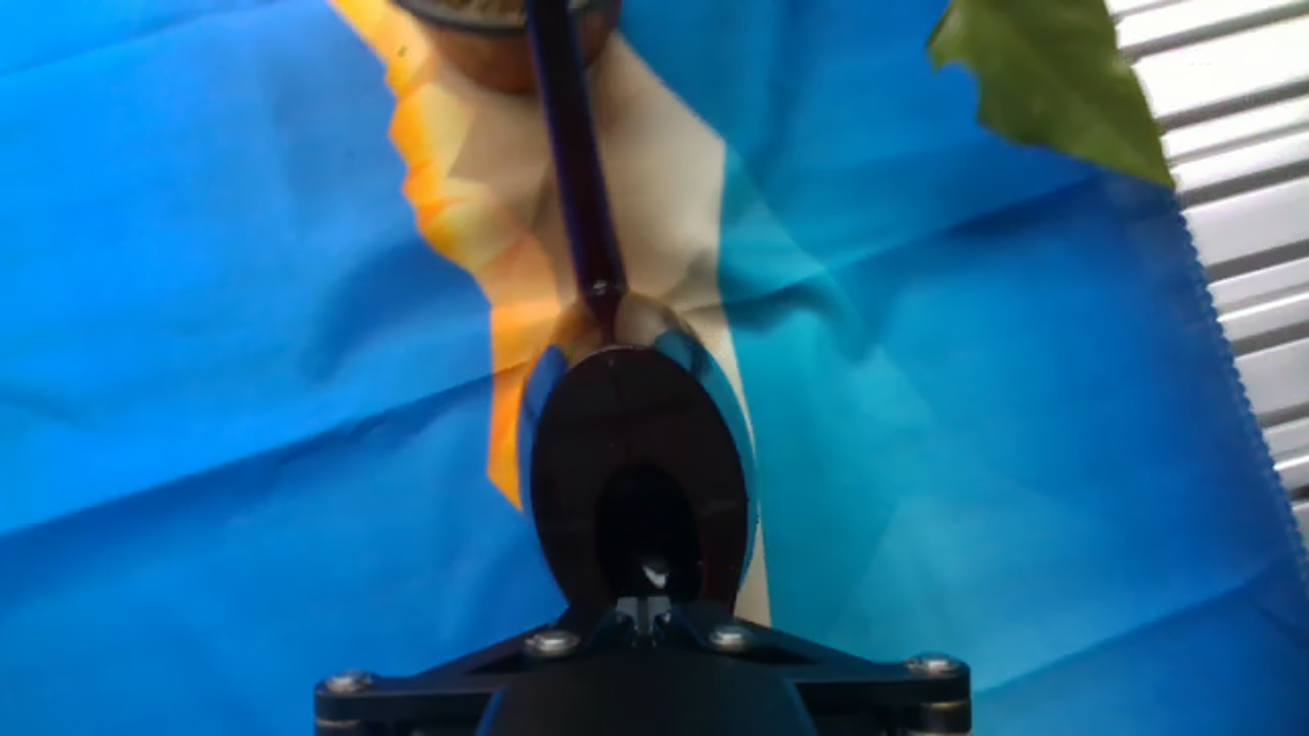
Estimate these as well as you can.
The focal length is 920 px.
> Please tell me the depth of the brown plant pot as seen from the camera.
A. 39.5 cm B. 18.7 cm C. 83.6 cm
A
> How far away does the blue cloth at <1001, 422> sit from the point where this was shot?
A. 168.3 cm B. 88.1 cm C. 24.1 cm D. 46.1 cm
D
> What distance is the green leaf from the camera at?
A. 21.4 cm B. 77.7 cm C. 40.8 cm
C
